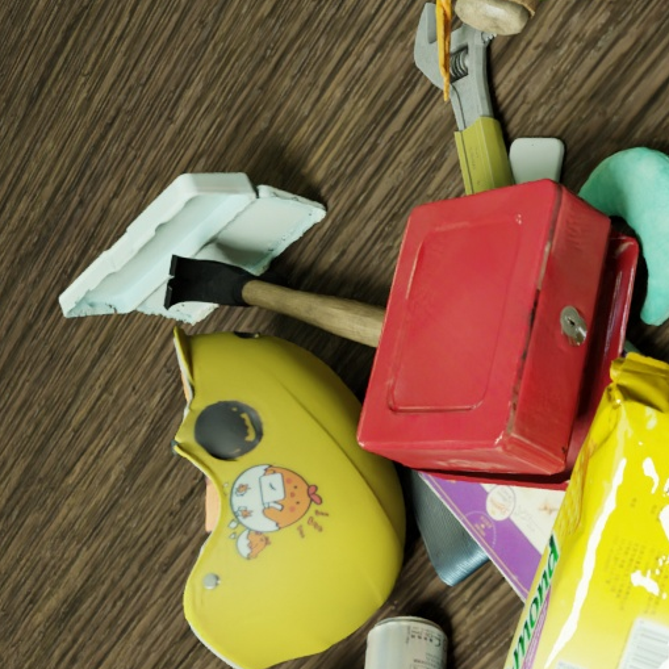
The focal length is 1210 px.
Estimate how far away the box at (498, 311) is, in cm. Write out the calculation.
Edges: (537, 180), (468, 475)
True size ≈ 17.1 cm
Size in the image = √((537 - 468)² + (475 - 180)²) = 303 px
Distance from the camera = focal length × true size / size in the image = 1210 × 17.1 / 303 = 68.3 cm
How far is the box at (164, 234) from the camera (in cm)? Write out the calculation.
Edges: (62, 313), (325, 210)
True size ≈ 22.4 cm
Size in the image = √((325 - 62)² + (313 - 210)²) = 282 px
Distance from the camera = focal length × true size / size in the image = 1210 × 22.4 / 282 = 96.1 cm
